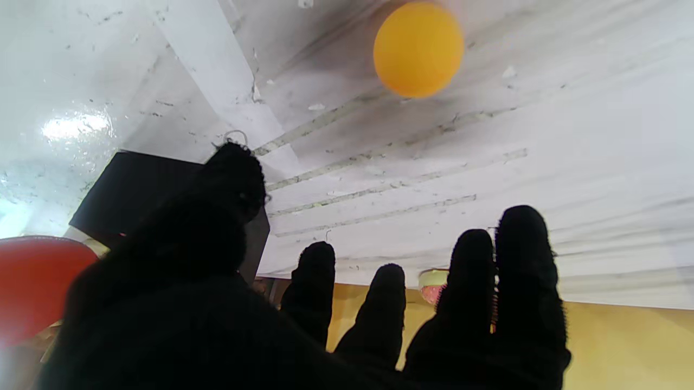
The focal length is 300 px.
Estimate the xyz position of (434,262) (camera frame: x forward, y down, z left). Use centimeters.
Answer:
(40.8, 8.9, -12.3)

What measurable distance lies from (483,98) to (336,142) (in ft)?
0.332

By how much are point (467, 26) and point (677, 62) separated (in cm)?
10.6

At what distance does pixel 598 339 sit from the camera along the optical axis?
0.488 meters

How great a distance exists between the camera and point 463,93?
17.3 cm

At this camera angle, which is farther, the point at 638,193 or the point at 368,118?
the point at 638,193

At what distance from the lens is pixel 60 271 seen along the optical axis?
283 millimetres

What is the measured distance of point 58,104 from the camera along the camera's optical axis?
226mm

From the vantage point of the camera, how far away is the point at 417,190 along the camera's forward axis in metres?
0.263

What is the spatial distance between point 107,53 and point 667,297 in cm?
67.1

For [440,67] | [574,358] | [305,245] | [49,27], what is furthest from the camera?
[574,358]

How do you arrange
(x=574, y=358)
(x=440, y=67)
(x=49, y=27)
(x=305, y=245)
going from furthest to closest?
(x=574, y=358), (x=305, y=245), (x=49, y=27), (x=440, y=67)

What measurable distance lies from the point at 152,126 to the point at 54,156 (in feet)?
0.494

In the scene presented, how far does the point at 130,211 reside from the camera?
23.9 centimetres

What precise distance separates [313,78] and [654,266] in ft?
1.393

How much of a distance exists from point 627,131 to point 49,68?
1.241 feet

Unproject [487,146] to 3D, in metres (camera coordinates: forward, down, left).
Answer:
(0.205, -0.036, -0.098)

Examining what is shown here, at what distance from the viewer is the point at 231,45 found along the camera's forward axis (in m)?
0.166

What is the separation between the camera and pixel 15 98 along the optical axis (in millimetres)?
226

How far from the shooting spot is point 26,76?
0.674ft

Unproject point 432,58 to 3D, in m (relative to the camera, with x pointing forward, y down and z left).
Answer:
(0.125, -0.059, -0.037)

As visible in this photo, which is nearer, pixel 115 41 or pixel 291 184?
pixel 115 41

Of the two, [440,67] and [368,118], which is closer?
[440,67]
